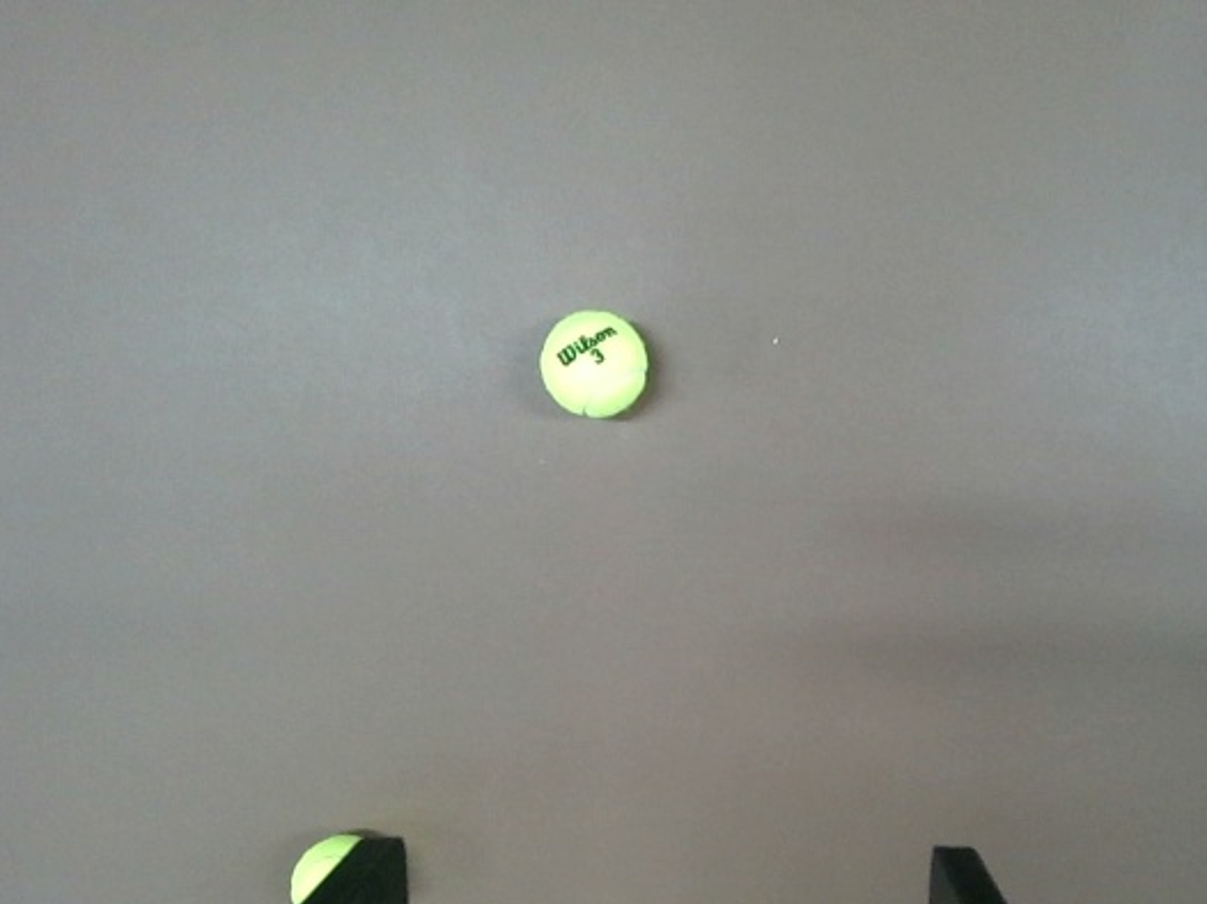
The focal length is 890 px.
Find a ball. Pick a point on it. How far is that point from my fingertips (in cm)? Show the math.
Where the fingertips would meet: at (669, 896), depth ~ 16.4 cm
Ball: at (593, 356), depth ~ 55.6 cm
Ahead = object depth - fingertip depth = 55.6 - 16.4 = 39.2 cm
Right of the fingertips ~ -7.2 cm
Down from the fingertips ~ -19.0 cm
Distance = sqrt(ahead**2 + right**2 + down**2) = sqrt(39.2**2 + (-7.2)**2 + (-19.0)**2) = 44.2 cm
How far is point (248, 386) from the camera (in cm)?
61.7
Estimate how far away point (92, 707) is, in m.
0.656
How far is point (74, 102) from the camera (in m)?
0.583
